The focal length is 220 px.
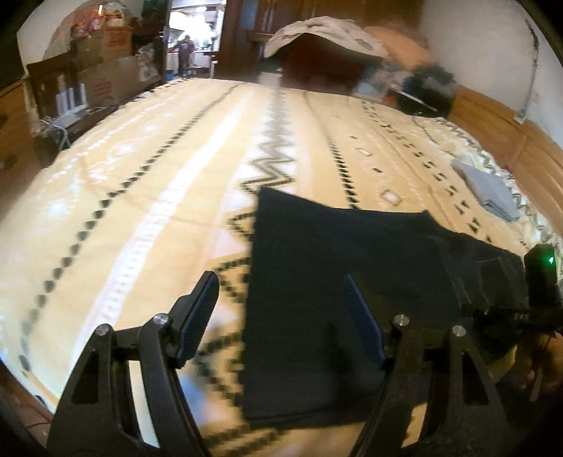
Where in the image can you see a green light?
(550, 259)

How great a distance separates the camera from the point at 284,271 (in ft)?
0.602

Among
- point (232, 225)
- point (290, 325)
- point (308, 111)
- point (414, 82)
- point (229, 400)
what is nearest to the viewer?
point (229, 400)

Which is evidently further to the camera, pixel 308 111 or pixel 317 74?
pixel 317 74

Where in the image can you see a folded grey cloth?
(487,191)

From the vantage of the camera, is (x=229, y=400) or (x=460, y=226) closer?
(x=229, y=400)

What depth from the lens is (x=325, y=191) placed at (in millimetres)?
314

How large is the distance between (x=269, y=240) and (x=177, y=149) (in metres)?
0.247

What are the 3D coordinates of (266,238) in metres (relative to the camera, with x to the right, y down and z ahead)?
(-0.013, 0.011, 0.211)

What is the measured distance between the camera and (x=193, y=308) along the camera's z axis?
0.080m

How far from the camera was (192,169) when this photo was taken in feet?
0.952

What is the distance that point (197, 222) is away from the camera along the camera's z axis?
0.721 ft

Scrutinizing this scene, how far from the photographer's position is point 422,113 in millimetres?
1206

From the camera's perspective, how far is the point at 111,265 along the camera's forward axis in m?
0.155

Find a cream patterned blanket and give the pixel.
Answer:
(140, 175)

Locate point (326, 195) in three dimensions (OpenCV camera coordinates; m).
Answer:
(0.069, -0.047, 0.308)

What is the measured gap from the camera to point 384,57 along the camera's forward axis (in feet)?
3.822

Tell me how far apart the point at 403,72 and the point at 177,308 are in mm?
1904

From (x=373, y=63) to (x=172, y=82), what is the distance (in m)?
1.442

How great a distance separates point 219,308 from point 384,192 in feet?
1.101

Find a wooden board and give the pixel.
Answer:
(510,133)
